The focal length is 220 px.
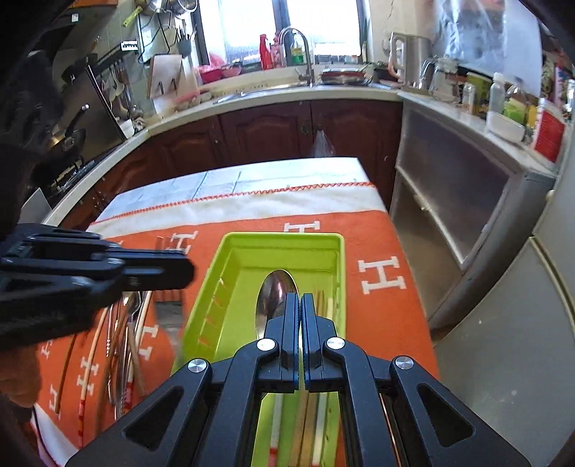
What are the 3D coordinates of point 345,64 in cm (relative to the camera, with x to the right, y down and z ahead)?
(30.4, -113.4, 100.8)

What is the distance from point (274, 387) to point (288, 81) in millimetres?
1428

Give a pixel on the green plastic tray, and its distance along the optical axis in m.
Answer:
(286, 238), 0.212 m

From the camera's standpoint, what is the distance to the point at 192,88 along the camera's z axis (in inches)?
38.70

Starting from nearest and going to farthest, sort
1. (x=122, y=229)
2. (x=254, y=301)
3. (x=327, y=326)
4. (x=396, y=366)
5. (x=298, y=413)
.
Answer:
(x=396, y=366) < (x=327, y=326) < (x=298, y=413) < (x=254, y=301) < (x=122, y=229)

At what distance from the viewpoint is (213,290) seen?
0.650ft

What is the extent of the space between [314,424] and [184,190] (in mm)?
437

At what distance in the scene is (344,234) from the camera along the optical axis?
10.39 inches

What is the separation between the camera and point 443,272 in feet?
1.844

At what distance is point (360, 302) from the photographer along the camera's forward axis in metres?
0.197

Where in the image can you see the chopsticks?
(318, 305)

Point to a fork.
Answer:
[168, 309]

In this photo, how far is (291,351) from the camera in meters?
0.077

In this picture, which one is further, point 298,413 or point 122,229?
point 122,229

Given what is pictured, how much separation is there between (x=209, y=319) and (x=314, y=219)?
0.179 m

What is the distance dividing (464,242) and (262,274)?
513mm

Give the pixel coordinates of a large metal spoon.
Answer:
(276, 300)

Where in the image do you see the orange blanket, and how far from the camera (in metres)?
[381, 252], 0.239 metres

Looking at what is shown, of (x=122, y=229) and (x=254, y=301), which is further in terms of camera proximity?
(x=122, y=229)

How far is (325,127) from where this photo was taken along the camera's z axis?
0.795 meters

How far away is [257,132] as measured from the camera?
0.805 meters

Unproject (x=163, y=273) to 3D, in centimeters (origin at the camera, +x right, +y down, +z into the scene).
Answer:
(-8.2, 1.7, 11.8)
